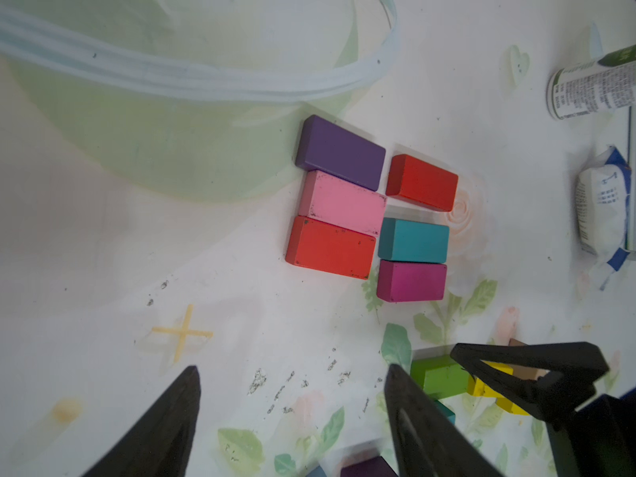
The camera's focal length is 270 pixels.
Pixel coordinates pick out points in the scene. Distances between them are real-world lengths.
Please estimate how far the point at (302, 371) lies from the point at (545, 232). It's about 0.321 m.
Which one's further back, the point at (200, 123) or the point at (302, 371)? The point at (302, 371) is the farther one.
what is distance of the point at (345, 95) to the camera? About 0.188 m from the camera.
